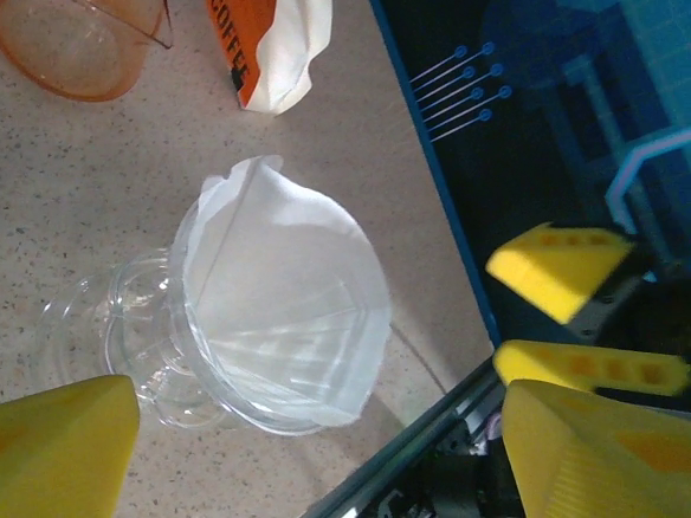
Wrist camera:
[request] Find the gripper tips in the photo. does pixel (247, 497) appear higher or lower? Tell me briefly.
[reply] In the photo, pixel (247, 497) appears lower than the gripper tips.
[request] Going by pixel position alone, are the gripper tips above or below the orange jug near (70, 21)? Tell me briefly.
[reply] The gripper tips appear below the orange jug near (70, 21) in the shot.
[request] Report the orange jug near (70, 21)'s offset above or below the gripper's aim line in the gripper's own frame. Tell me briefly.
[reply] Go 59 mm up.
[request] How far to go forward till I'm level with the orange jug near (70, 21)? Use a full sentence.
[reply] Along the gripper's pointing direction, the orange jug near (70, 21) lies ahead of the fingertips by 317 mm.
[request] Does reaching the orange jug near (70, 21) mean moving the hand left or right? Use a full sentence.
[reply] Compared with the jaws, the orange jug near (70, 21) is off to the left.
